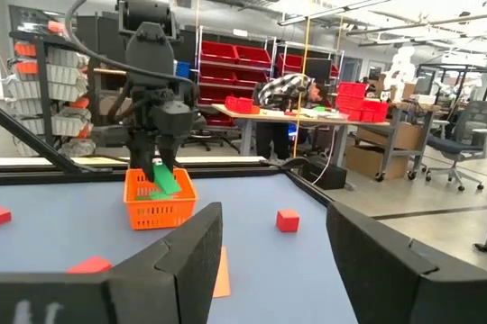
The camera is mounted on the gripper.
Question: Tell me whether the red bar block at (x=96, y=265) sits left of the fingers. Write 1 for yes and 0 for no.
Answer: 1

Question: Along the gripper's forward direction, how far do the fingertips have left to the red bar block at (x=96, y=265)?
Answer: Roughly 191mm

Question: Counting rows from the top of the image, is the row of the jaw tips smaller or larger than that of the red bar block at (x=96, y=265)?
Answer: Smaller

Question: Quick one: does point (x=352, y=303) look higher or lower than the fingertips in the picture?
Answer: Lower

